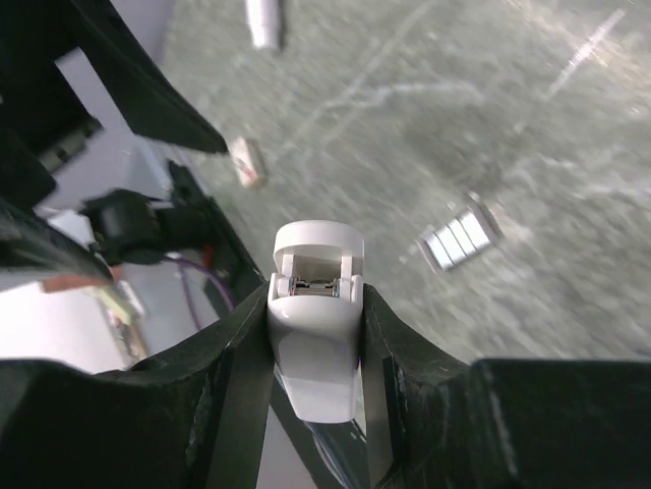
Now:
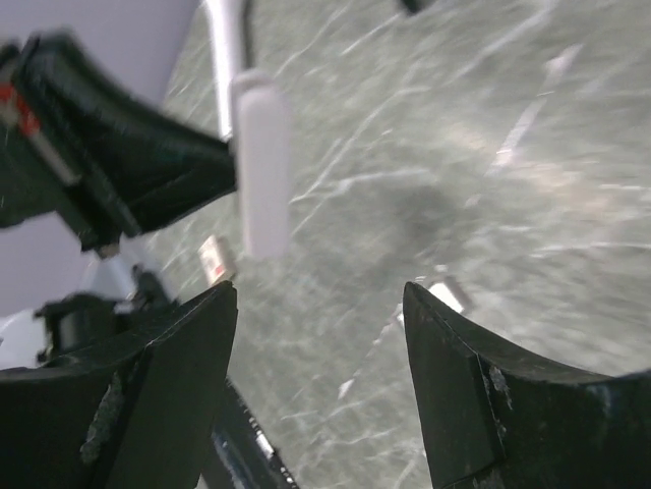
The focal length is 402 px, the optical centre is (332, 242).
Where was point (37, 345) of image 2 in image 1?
[85, 237]
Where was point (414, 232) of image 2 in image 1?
[451, 155]
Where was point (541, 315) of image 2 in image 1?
[571, 256]
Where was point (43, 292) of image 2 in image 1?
[85, 179]
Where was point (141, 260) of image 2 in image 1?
[174, 157]
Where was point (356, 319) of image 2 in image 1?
[384, 236]
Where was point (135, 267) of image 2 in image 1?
[170, 161]
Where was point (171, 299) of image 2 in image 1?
[207, 195]
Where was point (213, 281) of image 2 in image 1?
[245, 184]
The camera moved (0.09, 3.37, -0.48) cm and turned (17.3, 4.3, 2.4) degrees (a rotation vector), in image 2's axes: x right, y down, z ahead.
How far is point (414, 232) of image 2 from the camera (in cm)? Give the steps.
In image 1: (451, 155)
Lens distortion: small
Without the rotation = (451, 155) rotated by (-17.3, -4.3, -2.4) degrees = (416, 274)
Shift in y = 274 − 232 = 42 px
Pixels from centre = 274 − 242 = 32 px
Depth = (focal length × move down − pixels from centre × move ahead) / shift = (402 × 3.37 − 32 × (-0.48)) / 42 = (1354.74 − (-15.36)) / 42 = 1370.1 / 42 = 32.6 cm
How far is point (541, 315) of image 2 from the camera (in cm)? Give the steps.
In image 1: (571, 256)
Lens distortion: small
Without the rotation = (571, 256) rotated by (-17.3, -4.3, -2.4) degrees = (546, 370)
Shift in y = 370 − 315 = 55 px
Pixels from centre = 370 − 242 = 128 px
Depth = (focal length × move down − pixels from centre × move ahead) / shift = (402 × 3.37 − 128 × (-0.48)) / 55 = (1354.74 − (-61.44)) / 55 = 1416.18 / 55 = 25.7 cm
